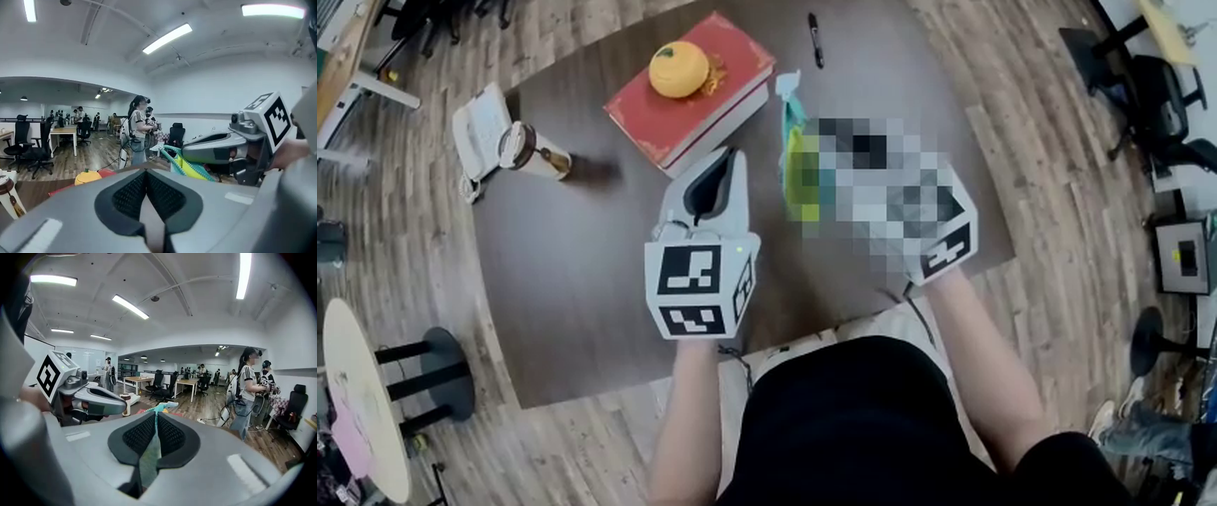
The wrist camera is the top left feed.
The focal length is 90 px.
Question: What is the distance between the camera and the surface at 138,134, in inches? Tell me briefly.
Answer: The distance from the camera to the surface at 138,134 is 52.7 in.

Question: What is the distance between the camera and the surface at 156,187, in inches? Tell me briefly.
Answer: The distance from the camera to the surface at 156,187 is 3.4 in.

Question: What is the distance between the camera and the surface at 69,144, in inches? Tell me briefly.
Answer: The distance from the camera to the surface at 69,144 is 98.1 in.

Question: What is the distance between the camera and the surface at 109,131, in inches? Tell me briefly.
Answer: The distance from the camera to the surface at 109,131 is 215.4 in.

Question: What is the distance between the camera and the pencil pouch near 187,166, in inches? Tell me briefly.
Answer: The distance from the camera to the pencil pouch near 187,166 is 5.7 in.

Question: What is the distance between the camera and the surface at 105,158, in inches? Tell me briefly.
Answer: The distance from the camera to the surface at 105,158 is 87.5 in.

